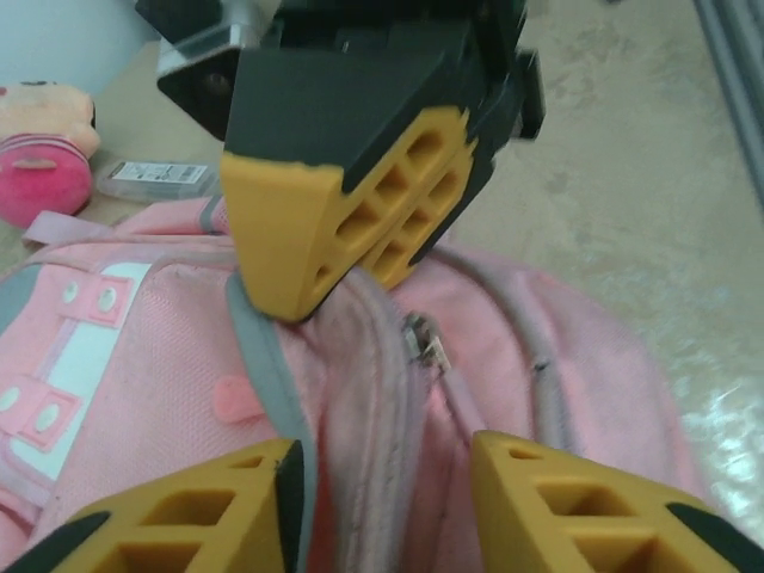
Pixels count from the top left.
**Question:** what's the side-to-side gap from the fingers to the grey strip at x=271, y=379
I need it in mm.
**Answer:** Should be 29 millimetres left.

**Question:** hand lined up w/ the backpack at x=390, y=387 to within 20 millimetres? Write 1 for yes and 0 for no.
**Answer:** 1

**Question:** Give the along-axis distance from the fingertip plane to the backpack. I need it in mm.
**Answer:** I'd say 14 millimetres.

**Question:** How far must the jaws travel forward to reach the level of the grey strip at x=271, y=379 (mm)?
**Answer:** Approximately 25 millimetres.

